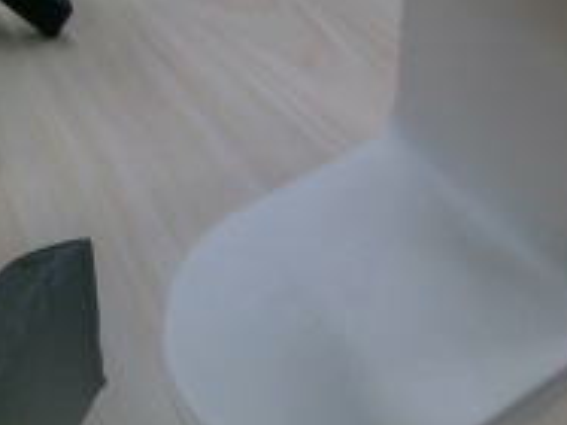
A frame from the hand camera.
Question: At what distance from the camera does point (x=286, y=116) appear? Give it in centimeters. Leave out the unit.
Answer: 26.7

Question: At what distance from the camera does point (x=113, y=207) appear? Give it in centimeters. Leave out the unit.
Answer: 23.7

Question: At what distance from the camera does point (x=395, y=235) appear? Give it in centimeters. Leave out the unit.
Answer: 20.4

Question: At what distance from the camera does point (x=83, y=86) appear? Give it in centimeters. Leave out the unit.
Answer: 29.1

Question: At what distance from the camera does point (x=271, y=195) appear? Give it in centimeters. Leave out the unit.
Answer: 21.9

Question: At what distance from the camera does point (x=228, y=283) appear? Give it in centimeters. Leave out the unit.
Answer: 19.6

